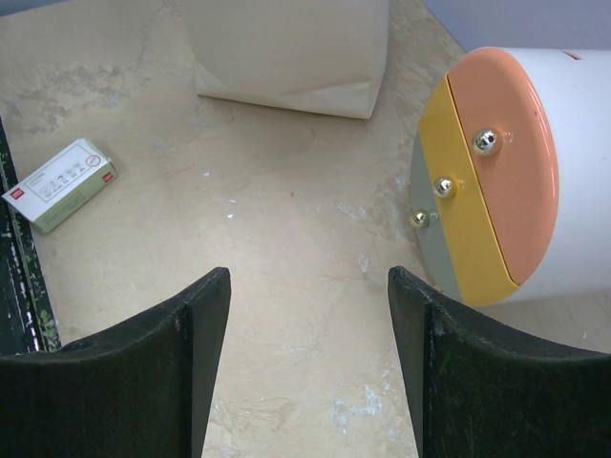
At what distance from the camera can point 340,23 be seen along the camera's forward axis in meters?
0.417

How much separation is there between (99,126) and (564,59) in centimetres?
55.3

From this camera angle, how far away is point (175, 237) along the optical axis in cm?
47.2

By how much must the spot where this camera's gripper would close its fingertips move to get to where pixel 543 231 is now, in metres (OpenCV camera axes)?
(0.163, -0.018, 0.111)

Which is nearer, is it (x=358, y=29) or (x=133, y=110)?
(x=358, y=29)

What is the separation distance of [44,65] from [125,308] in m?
0.412

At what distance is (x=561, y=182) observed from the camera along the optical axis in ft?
0.816

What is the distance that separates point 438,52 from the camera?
2.056 feet

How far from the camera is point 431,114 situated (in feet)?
1.320

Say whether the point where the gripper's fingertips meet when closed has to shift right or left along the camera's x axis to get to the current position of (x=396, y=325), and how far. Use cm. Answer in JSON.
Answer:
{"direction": "right", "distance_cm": 3.2}

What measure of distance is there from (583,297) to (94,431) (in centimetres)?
57.0

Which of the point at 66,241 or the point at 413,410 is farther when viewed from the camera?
the point at 66,241

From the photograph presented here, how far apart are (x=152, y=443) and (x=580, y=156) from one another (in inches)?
11.57

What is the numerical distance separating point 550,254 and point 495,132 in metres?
0.102

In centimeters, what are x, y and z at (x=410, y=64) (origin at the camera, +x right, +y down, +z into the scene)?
(16.1, -27.9, 61.1)

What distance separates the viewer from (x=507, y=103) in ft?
0.931

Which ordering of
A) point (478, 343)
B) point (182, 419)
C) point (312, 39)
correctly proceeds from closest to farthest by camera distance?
1. point (478, 343)
2. point (182, 419)
3. point (312, 39)

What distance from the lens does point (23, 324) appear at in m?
0.419

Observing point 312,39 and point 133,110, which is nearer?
point 312,39

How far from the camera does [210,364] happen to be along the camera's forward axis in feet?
0.393

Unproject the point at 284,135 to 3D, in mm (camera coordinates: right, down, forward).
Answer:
(-40, -143, 541)

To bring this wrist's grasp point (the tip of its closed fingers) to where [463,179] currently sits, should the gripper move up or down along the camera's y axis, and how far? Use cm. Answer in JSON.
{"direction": "up", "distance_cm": 6.6}

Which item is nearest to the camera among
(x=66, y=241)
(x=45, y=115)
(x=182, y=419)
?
(x=182, y=419)

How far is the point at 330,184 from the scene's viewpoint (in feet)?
1.689

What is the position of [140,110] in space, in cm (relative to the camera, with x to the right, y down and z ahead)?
(-24.9, -18.0, 54.1)

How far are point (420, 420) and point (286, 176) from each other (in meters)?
0.433

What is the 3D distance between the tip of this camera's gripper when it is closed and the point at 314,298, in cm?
31.1
